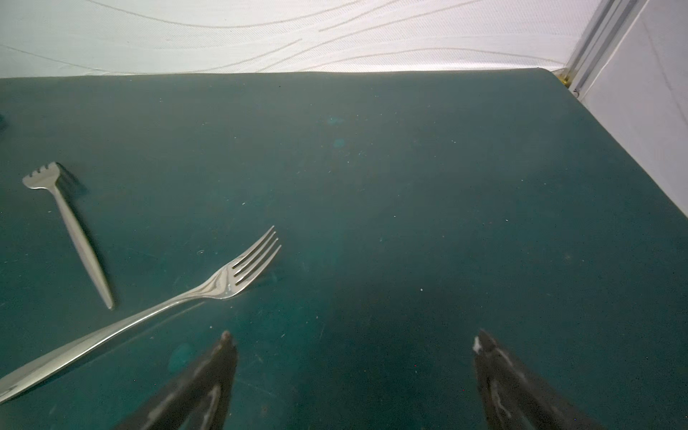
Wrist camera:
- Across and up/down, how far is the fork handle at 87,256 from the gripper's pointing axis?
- left: 219 mm, down: 33 mm
